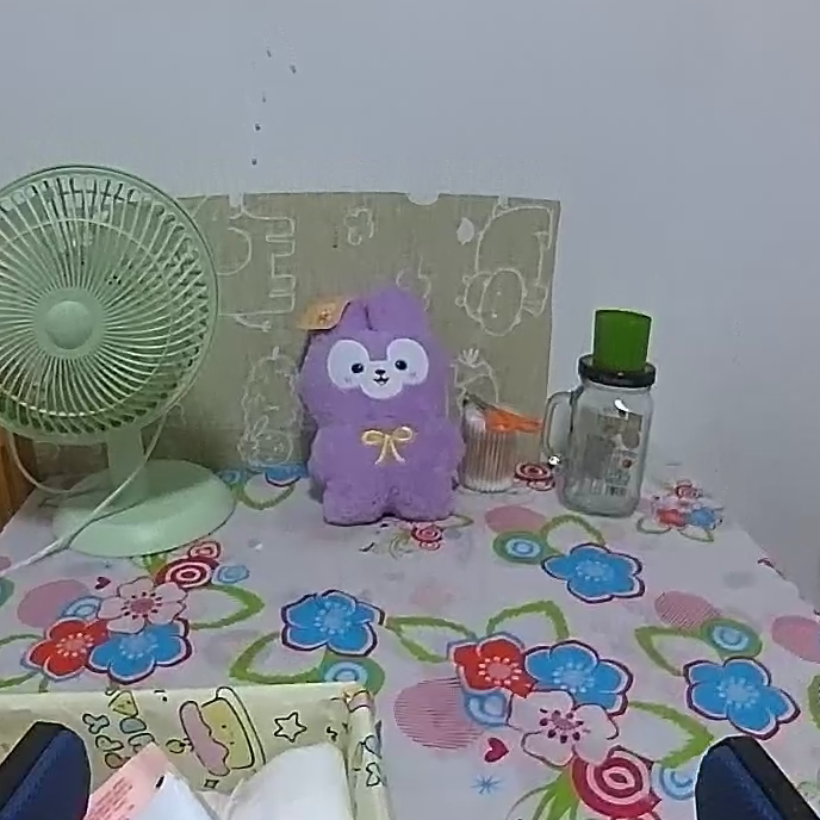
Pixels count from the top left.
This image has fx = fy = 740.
Which edge should a side-to-side scan start from, right or left, if the purple plush toy is meant to come ahead of the green lid? Answer: left
Leave the rightmost of the two items and take the other. Which one gets taken, the purple plush toy or the green lid? Answer: the purple plush toy
